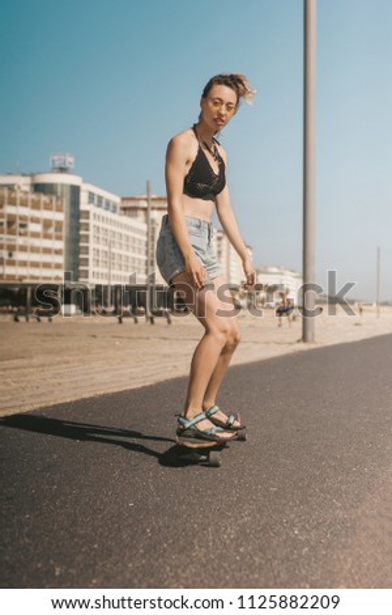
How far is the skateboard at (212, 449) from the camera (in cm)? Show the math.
Edge pixels: (175, 446), (246, 440)
Actual span ≈ 34.2 cm
Apparent span = √((246 - 175)² + (446 - 440)²) = 71 px
Focal length ≈ 640 px
Distance from the camera = focal length · actual span / apparent span = 640 · 34.2 / 71 = 308.3 cm
